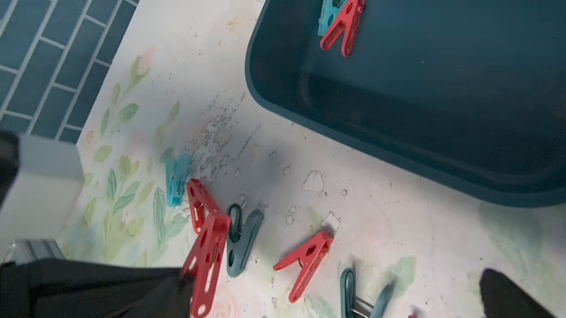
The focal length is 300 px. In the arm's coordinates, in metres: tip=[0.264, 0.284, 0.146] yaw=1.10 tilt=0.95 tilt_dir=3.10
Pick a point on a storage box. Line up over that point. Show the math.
Storage box: at (450, 134)
Where the gripper would land: (428, 263)
Error right in the picture ≈ 0.026 m
Error up in the picture ≈ 0.079 m
Picture right, in the arm's axes = (cos(yaw), sin(yaw)) = (cos(1.10), sin(1.10)) = (0.454, 0.891)
Picture up, in the arm's axes = (-sin(yaw), cos(yaw)) = (-0.891, 0.454)
Move = error right * picture right + error up * picture up = 0.026 * (0.454, 0.891) + 0.079 * (-0.891, 0.454) = (-0.059, 0.059) m
Target = tip + move = (0.264, 0.284) + (-0.059, 0.059) = (0.205, 0.343) m
Length of the move = sqrt((-0.059)^2 + 0.059^2) = 0.083 m
Lined up already (within 0.02 m)? 0.083 >= 0.02, so no
